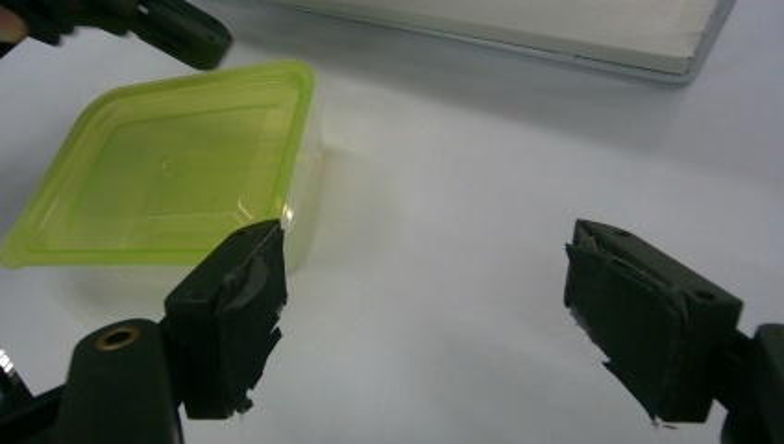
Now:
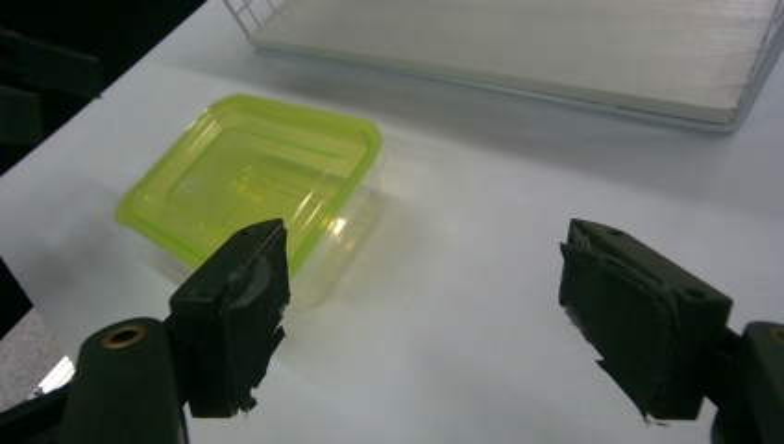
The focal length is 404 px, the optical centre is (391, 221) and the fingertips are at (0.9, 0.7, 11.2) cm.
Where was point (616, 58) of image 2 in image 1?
[576, 3]
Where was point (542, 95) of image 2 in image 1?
[498, 43]
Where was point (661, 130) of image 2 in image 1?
[618, 81]
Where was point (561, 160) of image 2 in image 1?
[516, 114]
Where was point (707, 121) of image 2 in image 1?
[663, 71]
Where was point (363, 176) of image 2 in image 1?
[302, 131]
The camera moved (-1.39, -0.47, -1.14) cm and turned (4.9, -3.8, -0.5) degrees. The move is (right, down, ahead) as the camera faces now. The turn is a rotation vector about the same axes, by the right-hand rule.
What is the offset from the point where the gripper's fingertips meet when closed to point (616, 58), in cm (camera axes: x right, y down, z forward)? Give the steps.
Match in image 1: (576, 3)
Lens distortion: small
Without the rotation = (576, 3) rotated by (-4.9, 3.8, 0.5) degrees = (603, 41)
Shift in y = 41 - 58 = -17 px
Pixels from centre = 41 - 221 = -180 px
Depth = (focal length * move down - pixels from centre * move ahead) / shift = (404 * (-0.47) - (-180) * (-1.14)) / (-17) = (-189.88 - 205.2) / (-17) = -395.08 / (-17) = 23.2 cm
Right of the camera ≈ 13.1 cm
Down from the camera ≈ -9.5 cm
From the fingertips = (right, down, depth) - fingertips = (13.1, -9.5, 23.2) - (0.9, 0.7, 11.2) = (12.2, -10.2, 12.0) cm
Between the fingers? no
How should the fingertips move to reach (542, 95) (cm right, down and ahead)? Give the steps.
Match in image 1: (498, 43)
Lens distortion: small, but the parallax is too slight for a reliable depth
Depth by eye ≈ 24.7 cm
Right of the camera = (x - centre x) * depth / focal length = (542 - 391) * 24.7 / 404 = 9.2 cm
Down from the camera = (y - centre y) * depth / focal length = (95 - 221) * 24.7 / 404 = -7.7 cm
From the fingertips = (right, down, depth) - fingertips = (9.2, -7.7, 24.7) - (0.9, 0.7, 11.2) = (8.3, -8.4, 13.5) cm
Between the fingers? no
